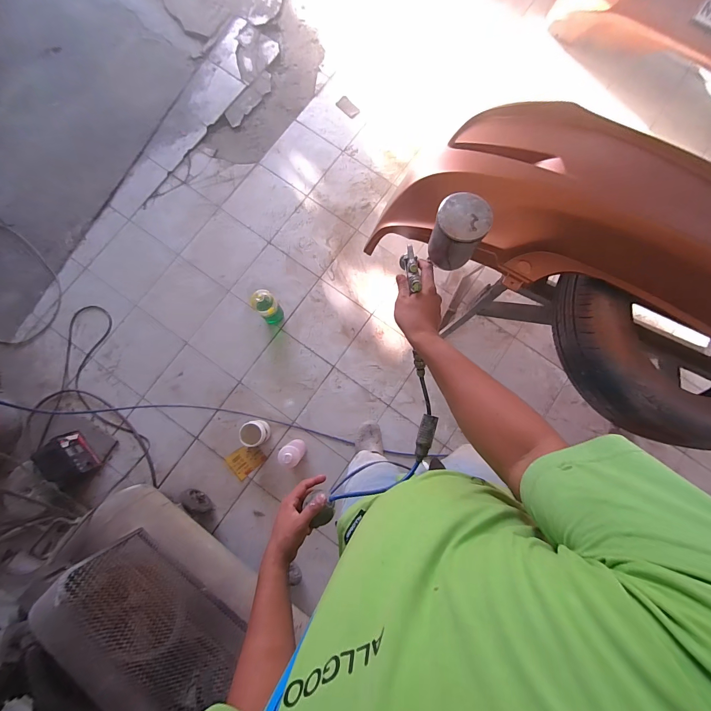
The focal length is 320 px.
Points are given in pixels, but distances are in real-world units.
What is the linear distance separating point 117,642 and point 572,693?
89.0 centimetres

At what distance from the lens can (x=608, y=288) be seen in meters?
0.707

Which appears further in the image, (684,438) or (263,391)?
(263,391)

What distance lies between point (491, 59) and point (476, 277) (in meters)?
1.454

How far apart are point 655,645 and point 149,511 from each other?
1304 millimetres

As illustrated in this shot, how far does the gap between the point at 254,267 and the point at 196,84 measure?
3.965 feet

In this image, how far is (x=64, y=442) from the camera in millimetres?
1383

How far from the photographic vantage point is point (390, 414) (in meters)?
1.495

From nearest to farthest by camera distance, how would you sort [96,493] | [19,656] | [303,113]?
[19,656] < [96,493] < [303,113]

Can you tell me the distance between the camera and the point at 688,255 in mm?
710

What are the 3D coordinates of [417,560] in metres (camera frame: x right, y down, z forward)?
(0.056, 0.186, 0.293)

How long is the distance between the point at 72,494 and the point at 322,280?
1.418m

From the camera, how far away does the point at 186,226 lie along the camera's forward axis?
64.35 inches

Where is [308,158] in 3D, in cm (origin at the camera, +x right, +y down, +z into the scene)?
(-25.4, -106.5, 174.8)

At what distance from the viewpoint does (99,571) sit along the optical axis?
2.460 ft

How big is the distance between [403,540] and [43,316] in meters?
2.024

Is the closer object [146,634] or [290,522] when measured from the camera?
[290,522]

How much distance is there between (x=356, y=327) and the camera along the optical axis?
5.134 feet

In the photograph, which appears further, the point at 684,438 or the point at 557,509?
the point at 684,438

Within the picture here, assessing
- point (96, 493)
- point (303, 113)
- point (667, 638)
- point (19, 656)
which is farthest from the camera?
point (303, 113)

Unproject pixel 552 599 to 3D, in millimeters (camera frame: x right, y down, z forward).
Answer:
(122, 151, 200)

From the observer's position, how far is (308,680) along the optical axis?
24.0 centimetres

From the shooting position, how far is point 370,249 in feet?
2.630
